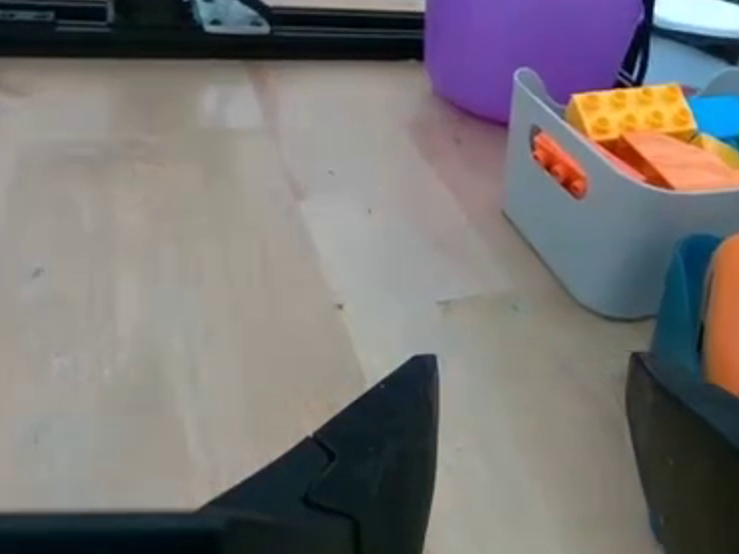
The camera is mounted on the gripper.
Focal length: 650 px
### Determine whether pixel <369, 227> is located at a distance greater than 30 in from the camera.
No

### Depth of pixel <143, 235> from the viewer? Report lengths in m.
~0.34 m

